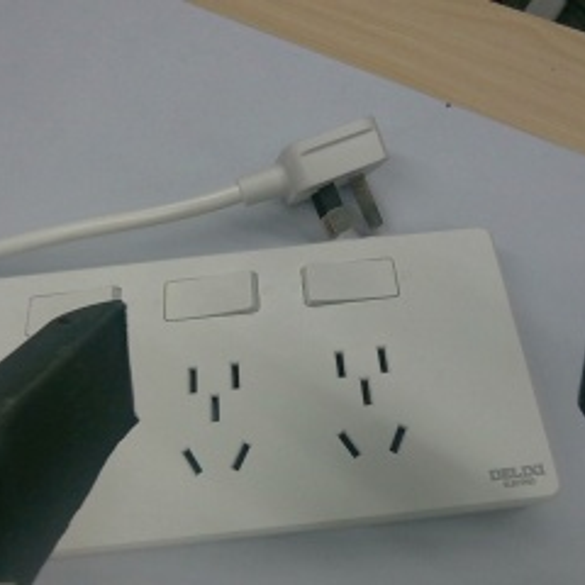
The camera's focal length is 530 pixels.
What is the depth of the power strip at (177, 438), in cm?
16.0
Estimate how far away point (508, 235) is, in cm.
20.1
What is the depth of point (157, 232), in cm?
20.9
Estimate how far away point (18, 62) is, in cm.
25.4
